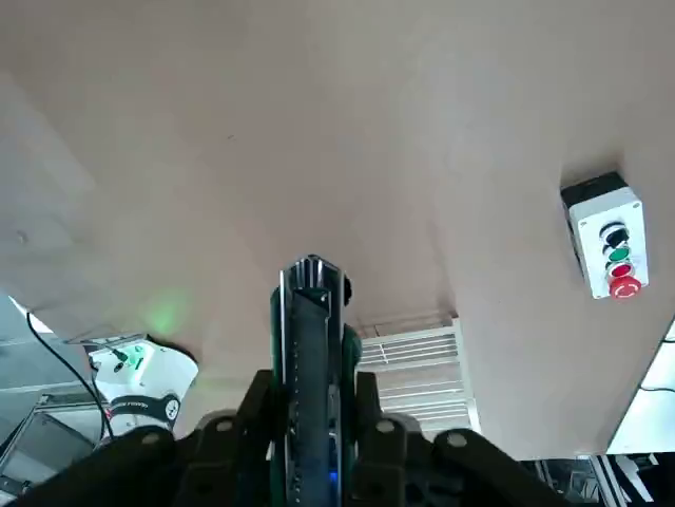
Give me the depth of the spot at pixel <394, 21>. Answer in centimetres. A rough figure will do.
41
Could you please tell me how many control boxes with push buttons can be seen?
There is one control box with push buttons.
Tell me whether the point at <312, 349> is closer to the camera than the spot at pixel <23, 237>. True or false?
true
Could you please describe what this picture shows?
A dark gripper points out over a plain beige surface, with a push-button control box on the right, a white slatted object near the middle and a white device with a black cable on the left.
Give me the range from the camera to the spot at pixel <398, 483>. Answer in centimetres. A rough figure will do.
8
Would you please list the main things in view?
Gripper, control box, white slatted object, white device, black cable, beige surface
